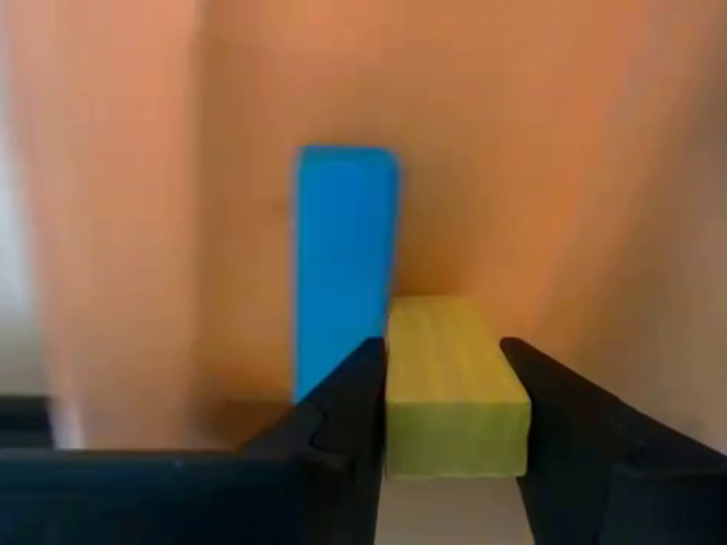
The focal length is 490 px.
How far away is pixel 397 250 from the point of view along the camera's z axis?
0.133m

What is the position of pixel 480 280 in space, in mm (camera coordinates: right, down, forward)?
(34, 2, 140)

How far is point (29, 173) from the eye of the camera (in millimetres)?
114

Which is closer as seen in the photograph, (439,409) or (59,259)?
(439,409)

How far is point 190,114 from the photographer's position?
0.368 ft

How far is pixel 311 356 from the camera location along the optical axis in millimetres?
115

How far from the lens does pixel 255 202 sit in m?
0.124

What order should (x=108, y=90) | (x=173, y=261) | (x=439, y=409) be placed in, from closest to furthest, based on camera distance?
(x=439, y=409), (x=108, y=90), (x=173, y=261)

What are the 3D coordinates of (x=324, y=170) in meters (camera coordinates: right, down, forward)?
(-0.008, -0.020, 0.099)

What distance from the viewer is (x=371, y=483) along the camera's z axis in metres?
0.074

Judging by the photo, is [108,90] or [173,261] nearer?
[108,90]

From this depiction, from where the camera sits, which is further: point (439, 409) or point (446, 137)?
point (446, 137)

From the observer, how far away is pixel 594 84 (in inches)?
4.67

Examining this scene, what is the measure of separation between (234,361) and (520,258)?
0.290 feet

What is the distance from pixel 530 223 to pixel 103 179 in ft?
0.356

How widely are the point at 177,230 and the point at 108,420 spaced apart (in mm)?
68

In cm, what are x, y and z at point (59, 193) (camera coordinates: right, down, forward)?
(-7.1, -1.9, 11.7)

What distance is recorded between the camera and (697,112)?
124mm

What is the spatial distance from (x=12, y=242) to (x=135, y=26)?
0.060 m

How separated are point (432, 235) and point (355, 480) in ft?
0.269

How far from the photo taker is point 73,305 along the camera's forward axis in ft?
0.430

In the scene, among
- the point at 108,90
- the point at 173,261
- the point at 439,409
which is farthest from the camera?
the point at 173,261

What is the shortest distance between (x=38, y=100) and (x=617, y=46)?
0.432 feet
